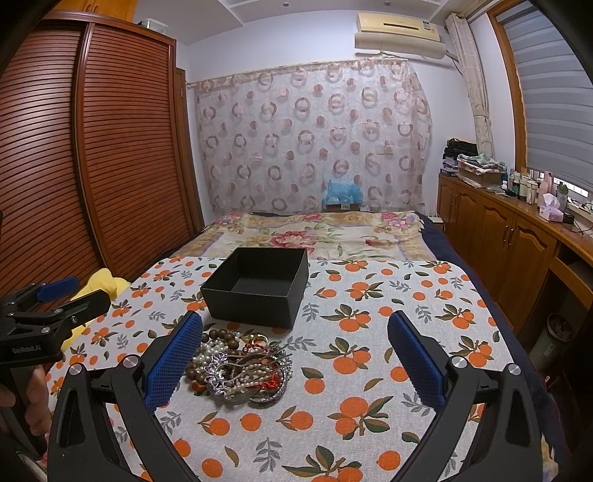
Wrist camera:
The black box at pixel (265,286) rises 5.6 cm from the bed.
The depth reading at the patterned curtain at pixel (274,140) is 198.4 cm.
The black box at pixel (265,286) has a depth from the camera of 37.8 cm.
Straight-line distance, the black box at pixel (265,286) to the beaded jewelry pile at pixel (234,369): 17.5 cm.
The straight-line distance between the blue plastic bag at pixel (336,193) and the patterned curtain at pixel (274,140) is 77.9 cm.
